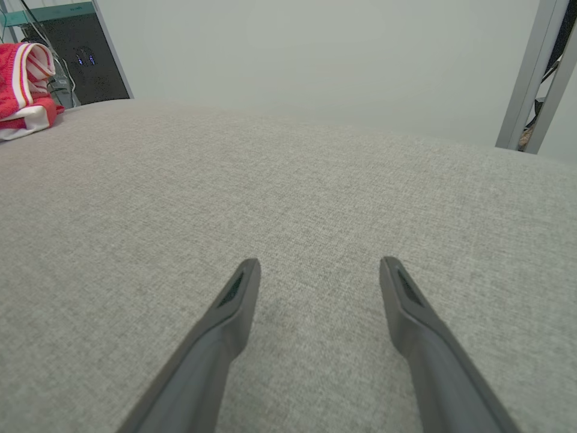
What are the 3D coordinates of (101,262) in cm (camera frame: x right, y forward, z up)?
(-8.9, 14.8, -2.2)

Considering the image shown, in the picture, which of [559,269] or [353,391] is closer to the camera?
[353,391]

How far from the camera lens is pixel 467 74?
455mm

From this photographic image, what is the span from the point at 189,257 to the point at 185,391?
0.288 ft

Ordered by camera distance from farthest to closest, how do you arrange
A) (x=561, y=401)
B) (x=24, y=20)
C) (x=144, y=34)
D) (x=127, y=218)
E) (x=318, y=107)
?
(x=24, y=20) → (x=144, y=34) → (x=318, y=107) → (x=127, y=218) → (x=561, y=401)

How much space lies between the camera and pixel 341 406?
3.25 inches

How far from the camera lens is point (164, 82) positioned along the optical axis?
0.85 m

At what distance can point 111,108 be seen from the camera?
1.353 ft

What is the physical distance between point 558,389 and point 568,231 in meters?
0.09

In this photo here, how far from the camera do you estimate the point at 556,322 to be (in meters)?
0.09

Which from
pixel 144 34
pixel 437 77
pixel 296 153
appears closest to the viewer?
pixel 296 153

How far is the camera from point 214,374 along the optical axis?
6.8cm

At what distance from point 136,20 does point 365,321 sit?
941mm

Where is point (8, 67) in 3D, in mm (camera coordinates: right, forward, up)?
(-323, 365, 171)

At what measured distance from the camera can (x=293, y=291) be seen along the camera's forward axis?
11.9 centimetres

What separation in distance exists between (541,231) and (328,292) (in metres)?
0.11

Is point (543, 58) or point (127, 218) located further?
point (543, 58)

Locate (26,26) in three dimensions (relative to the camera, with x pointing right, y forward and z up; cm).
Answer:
(-109.8, 133.0, 79.5)

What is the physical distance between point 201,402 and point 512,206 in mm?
173

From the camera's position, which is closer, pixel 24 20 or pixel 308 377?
pixel 308 377

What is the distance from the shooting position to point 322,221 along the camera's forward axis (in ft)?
0.51

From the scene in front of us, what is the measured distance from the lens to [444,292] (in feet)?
0.36

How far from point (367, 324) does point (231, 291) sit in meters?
0.05
